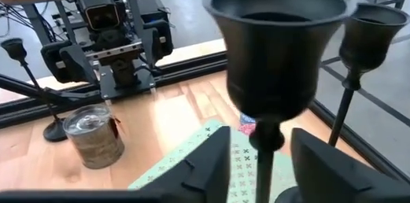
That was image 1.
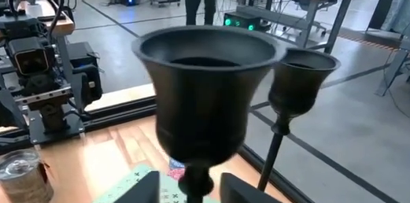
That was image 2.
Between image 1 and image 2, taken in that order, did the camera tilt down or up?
up

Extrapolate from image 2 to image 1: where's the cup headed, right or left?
right

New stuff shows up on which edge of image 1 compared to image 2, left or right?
left

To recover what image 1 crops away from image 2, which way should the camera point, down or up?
up

